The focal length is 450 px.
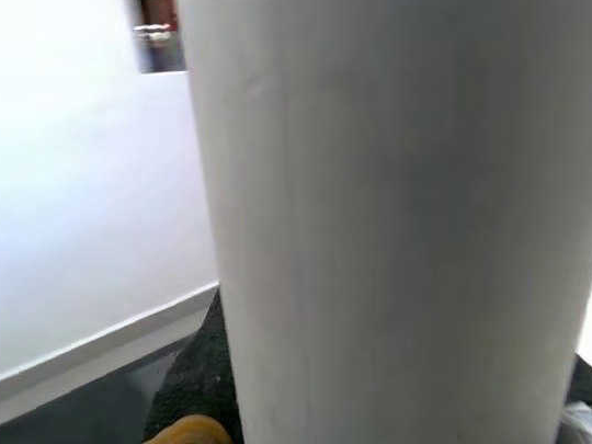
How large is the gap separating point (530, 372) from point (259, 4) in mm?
56

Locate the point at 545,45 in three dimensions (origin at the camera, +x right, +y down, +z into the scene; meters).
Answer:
(0.026, -0.019, 0.046)

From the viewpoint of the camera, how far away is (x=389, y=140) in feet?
0.157

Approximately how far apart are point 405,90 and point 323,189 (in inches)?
0.54

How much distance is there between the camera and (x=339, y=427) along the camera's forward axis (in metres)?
0.060

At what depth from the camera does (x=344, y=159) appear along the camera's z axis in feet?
0.161

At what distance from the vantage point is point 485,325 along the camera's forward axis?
2.08 inches

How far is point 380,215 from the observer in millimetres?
50

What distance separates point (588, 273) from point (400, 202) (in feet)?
0.093

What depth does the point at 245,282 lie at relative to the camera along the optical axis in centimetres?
6.1

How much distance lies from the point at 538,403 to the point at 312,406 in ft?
0.101

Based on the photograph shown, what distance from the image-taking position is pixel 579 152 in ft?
0.159

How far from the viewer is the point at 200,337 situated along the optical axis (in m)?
0.079

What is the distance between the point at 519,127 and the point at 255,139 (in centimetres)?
2.9

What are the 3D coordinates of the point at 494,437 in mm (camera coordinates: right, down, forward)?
(27, 30, 59)

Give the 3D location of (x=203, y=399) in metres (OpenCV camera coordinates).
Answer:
(-0.015, 0.028, 0.070)

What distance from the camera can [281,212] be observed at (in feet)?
0.175
